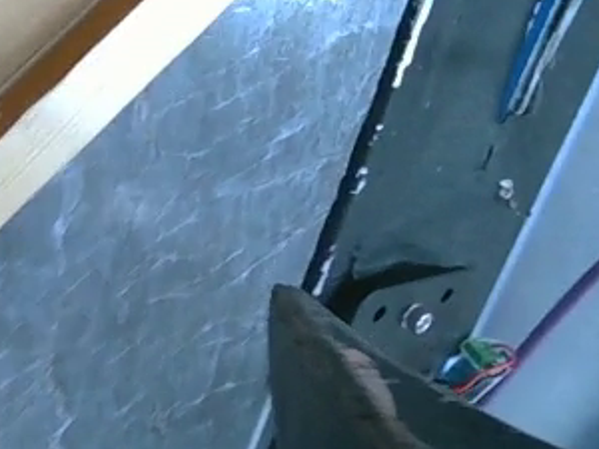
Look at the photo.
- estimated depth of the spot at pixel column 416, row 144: 271 millimeters.
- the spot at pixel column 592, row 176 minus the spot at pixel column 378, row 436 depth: 295 millimeters.
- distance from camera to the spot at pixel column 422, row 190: 287 millimeters.
